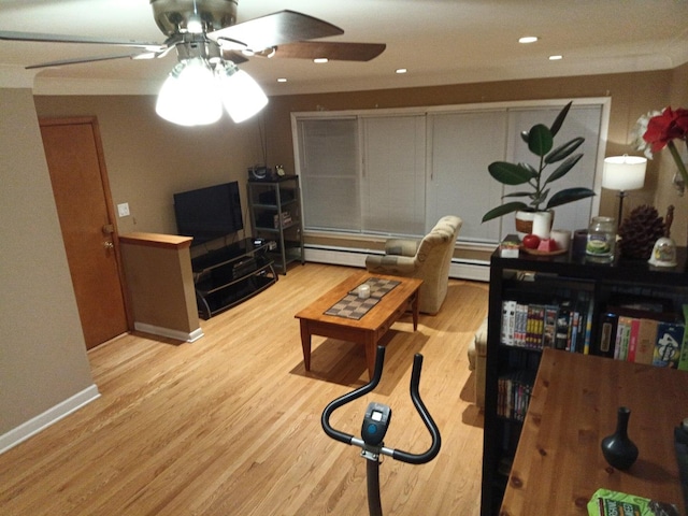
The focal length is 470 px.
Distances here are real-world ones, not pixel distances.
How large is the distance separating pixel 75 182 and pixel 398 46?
2.88 metres

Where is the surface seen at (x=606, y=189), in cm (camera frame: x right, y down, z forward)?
(260, -68, 470)

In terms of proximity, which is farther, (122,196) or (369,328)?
(122,196)

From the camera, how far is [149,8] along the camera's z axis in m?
1.73

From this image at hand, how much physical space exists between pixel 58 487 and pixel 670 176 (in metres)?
4.77

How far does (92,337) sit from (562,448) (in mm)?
4107

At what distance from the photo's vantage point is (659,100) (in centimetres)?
427

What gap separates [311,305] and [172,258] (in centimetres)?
130

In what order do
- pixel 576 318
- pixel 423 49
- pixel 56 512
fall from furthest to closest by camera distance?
1. pixel 423 49
2. pixel 56 512
3. pixel 576 318

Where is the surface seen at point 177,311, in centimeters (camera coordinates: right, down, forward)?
(-149, 48, 426)

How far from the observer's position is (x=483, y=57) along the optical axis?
12.4ft

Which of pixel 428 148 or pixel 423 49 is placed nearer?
pixel 423 49

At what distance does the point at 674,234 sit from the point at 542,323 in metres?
2.16

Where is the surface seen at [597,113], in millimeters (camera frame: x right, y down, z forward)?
(2411, -1377, 4520)

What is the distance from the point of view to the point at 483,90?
16.2 ft

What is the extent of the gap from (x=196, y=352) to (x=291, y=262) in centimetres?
250

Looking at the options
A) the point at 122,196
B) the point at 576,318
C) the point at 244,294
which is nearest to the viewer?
the point at 576,318

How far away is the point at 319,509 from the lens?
2.42m

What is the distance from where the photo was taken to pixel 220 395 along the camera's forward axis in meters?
3.46

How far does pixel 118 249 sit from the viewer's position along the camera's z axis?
4.39 metres

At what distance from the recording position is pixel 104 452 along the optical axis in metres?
2.91

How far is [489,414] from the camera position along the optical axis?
214 centimetres

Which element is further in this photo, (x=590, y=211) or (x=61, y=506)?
(x=590, y=211)
